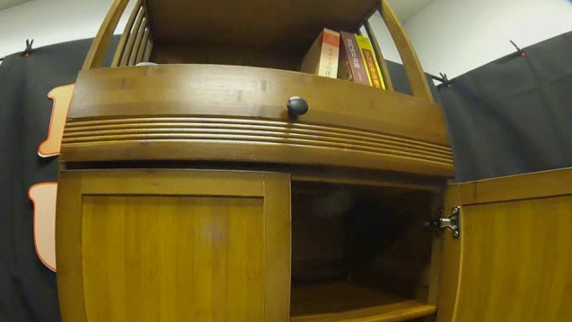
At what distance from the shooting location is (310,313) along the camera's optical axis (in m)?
0.371

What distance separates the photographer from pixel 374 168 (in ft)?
1.215

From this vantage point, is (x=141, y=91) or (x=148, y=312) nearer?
(x=148, y=312)

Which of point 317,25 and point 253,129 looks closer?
point 253,129

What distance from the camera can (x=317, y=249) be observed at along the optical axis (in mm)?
677

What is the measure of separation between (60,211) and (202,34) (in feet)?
2.348

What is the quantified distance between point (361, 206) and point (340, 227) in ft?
0.292

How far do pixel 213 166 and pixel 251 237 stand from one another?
101 millimetres

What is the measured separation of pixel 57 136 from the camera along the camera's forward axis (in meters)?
0.689

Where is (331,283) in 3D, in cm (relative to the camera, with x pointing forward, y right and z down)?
(59.8, 11.5, 31.1)

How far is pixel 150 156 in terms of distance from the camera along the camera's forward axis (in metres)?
0.290

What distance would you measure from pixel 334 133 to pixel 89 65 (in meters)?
0.358

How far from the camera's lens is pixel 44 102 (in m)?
0.716

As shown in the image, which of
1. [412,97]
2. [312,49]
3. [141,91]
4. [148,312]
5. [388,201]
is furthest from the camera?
[312,49]

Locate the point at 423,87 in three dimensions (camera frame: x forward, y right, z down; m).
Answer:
(0.487, 0.260, -0.168)

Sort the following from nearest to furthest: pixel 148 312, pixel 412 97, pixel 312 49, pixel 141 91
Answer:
1. pixel 148 312
2. pixel 141 91
3. pixel 412 97
4. pixel 312 49

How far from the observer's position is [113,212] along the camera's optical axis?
267 millimetres

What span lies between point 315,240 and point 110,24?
689 mm

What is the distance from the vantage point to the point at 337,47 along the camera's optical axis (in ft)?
2.058

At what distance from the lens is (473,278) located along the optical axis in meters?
0.318

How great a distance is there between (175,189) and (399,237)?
1.413 ft

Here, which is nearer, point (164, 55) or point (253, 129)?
point (253, 129)

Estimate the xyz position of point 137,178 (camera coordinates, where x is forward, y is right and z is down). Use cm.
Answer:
(28.5, -16.1, 1.6)
